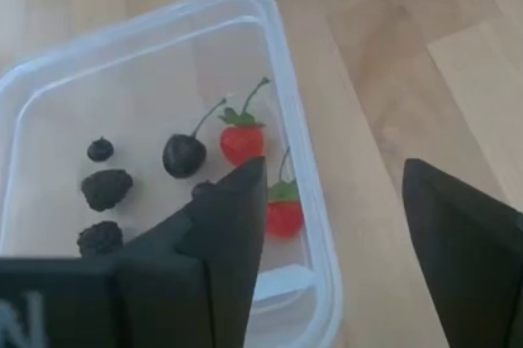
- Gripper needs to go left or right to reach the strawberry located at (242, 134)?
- Left.
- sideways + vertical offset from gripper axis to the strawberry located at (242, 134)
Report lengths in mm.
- 40 millimetres to the left and 32 millimetres down.
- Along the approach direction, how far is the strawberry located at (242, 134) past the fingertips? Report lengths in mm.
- 115 millimetres.
